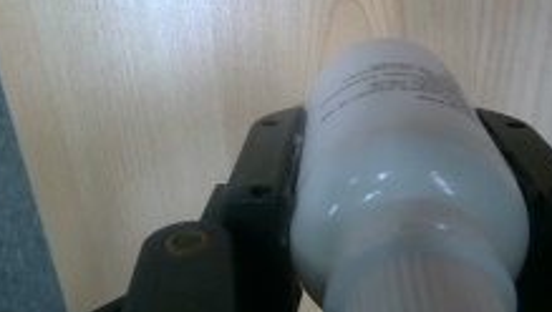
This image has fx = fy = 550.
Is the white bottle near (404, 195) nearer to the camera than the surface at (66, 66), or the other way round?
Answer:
the white bottle near (404, 195)
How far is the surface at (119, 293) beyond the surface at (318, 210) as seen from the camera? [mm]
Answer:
~169 millimetres
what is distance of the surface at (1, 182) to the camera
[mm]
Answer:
~944 millimetres
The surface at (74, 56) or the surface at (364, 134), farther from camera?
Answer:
the surface at (74, 56)
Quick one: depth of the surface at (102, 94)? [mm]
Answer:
~203 millimetres
